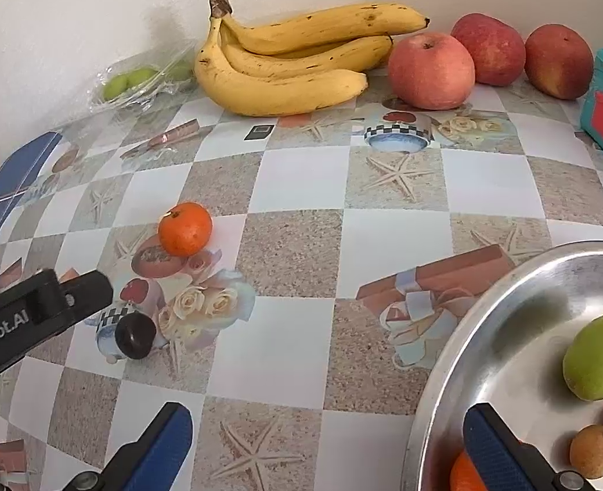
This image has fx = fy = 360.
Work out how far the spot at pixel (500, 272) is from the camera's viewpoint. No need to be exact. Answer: Depth: 7 inches.
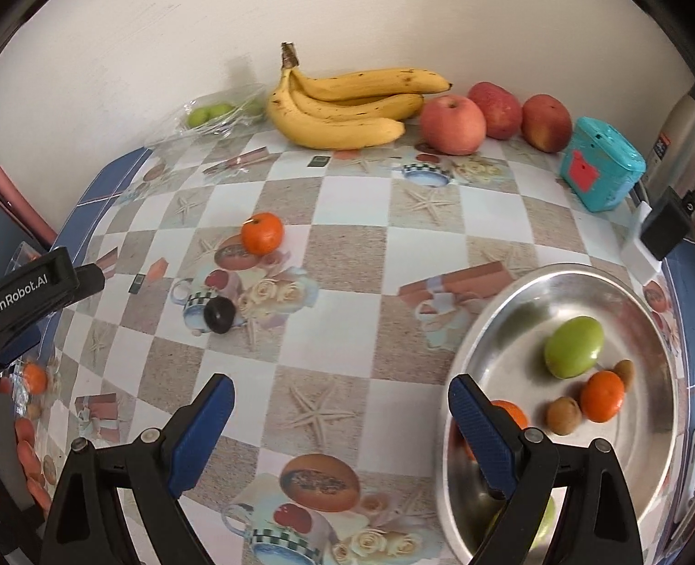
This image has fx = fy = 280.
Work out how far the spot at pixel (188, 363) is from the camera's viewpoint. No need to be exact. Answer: Depth: 8 inches.
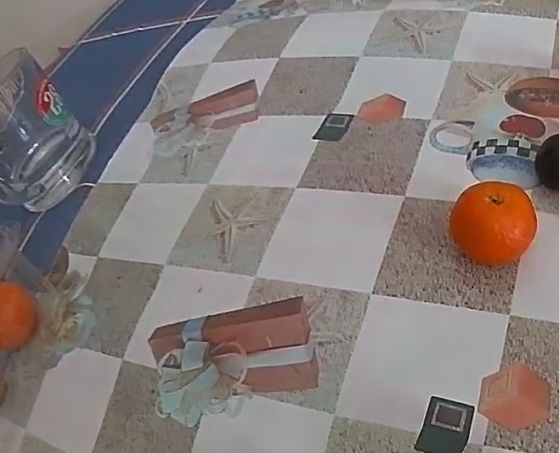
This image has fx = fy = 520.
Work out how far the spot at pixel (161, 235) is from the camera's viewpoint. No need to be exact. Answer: Depth: 13 inches.
